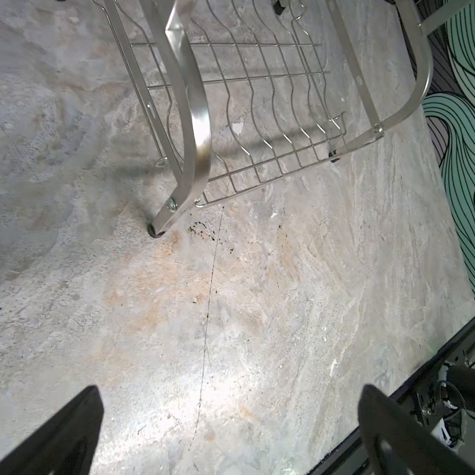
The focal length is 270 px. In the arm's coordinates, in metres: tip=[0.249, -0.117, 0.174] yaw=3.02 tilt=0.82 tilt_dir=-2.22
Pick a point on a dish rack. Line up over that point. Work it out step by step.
Dish rack: pixel (226, 63)
Going straight down, the gripper lands at: (138, 343)
Error right in the picture ≈ 0.084 m
Error up in the picture ≈ 0.316 m
Picture right, in the arm's axes = (cos(yaw), sin(yaw)) = (cos(3.02), sin(3.02)) = (-0.993, 0.121)
Picture up, in the arm's axes = (-sin(yaw), cos(yaw)) = (-0.121, -0.993)
Move = error right * picture right + error up * picture up = 0.084 * (-0.993, 0.121) + 0.316 * (-0.121, -0.993) = (-0.122, -0.304) m
Goal = tip + move = (0.249, -0.117) + (-0.122, -0.304) = (0.127, -0.421) m
Length of the move = sqrt((-0.122)^2 + (-0.304)^2) = 0.328 m
Lined up already (within 0.02 m)? 0.328 >= 0.02, so no
